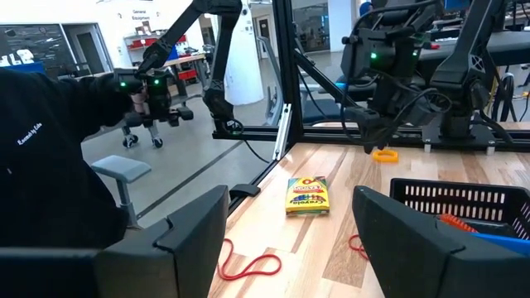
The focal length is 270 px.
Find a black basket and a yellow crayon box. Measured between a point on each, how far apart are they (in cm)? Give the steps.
Black basket: at (490, 206), depth ≈ 35.3 cm
Yellow crayon box: at (308, 199), depth ≈ 46.2 cm
Offset in the image plane ≈ 22.5 cm
Depth offset = 46.2 − 35.3 = 10.9 cm
Distance = √(offset in the image plane² + depth offset²) = √(22.5² + 10.9²) = 25.0 cm
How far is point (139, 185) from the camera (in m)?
2.548
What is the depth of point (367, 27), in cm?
45.3
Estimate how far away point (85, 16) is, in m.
4.379
